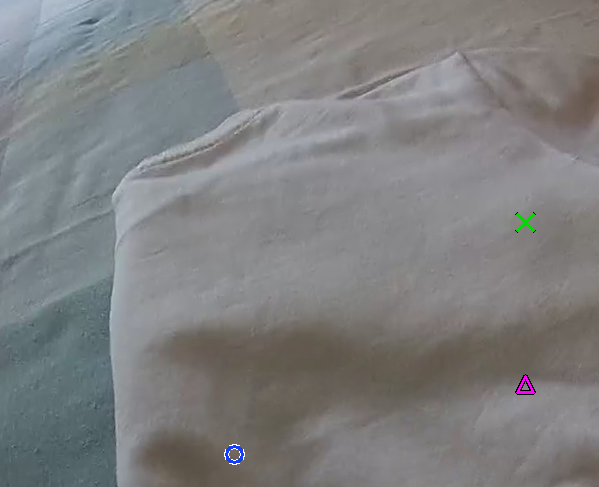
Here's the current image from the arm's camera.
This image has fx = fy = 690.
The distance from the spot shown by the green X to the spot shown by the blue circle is 114 millimetres.
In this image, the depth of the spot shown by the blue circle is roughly 182 millimetres.
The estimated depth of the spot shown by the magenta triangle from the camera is 175 millimetres.
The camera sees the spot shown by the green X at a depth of 210 millimetres.
